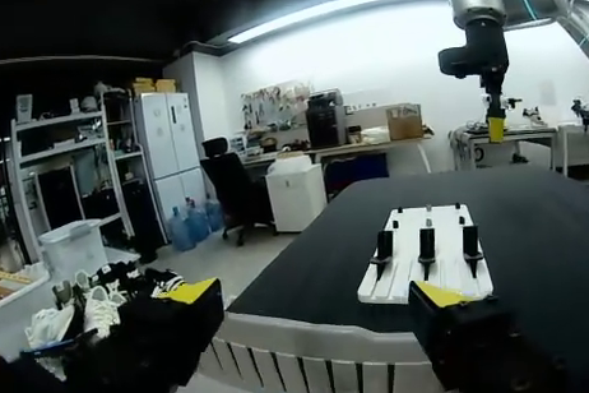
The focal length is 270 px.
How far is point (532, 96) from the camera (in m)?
2.356
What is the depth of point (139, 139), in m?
2.759
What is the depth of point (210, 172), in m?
2.464
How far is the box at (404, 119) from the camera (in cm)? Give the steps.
Actual size ~ 35.0 cm
Endpoints: (403, 103), (406, 138)
Size in pixels = sqrt((406 - 403)**2 + (138 - 103)**2) = 35 px
Depth = focal length * actual size / size in pixels = 270 * 35.0 / 35 = 270.0 cm
